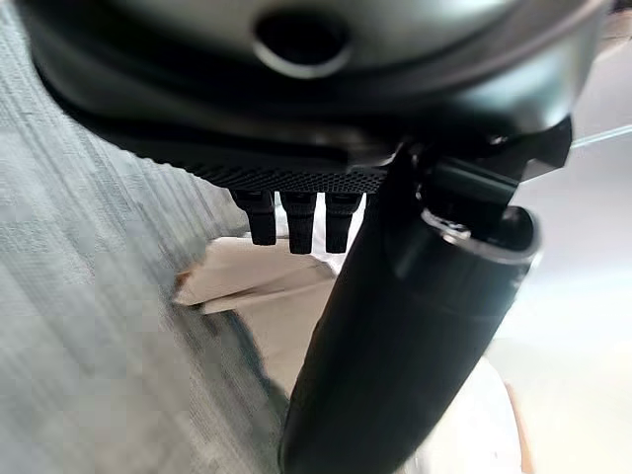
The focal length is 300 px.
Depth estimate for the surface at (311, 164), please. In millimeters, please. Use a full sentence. Looking through the camera, the surface at (311, 164) is about 68 mm away.
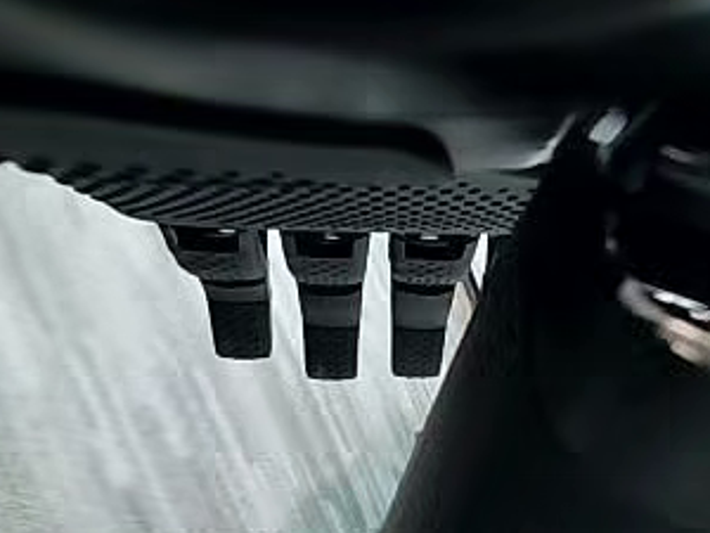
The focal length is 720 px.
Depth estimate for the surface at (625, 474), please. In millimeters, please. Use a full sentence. Looking through the camera, the surface at (625, 474) is about 59 mm away.
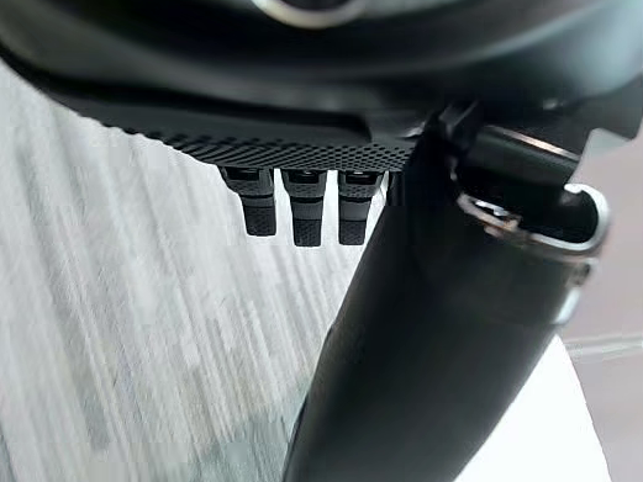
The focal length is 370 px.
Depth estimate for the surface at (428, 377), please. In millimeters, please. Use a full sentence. Looking through the camera, the surface at (428, 377) is about 73 mm away.
